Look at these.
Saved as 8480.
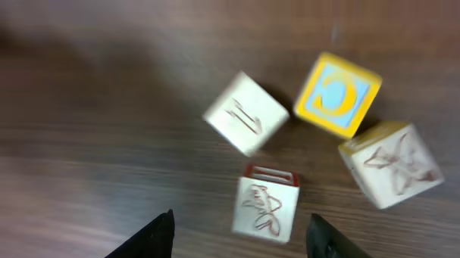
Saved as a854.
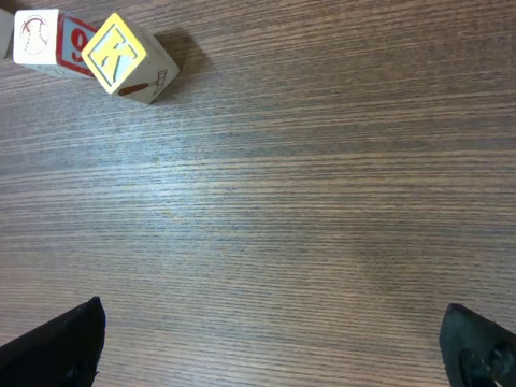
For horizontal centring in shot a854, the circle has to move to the right.
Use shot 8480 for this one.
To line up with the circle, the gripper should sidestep right.
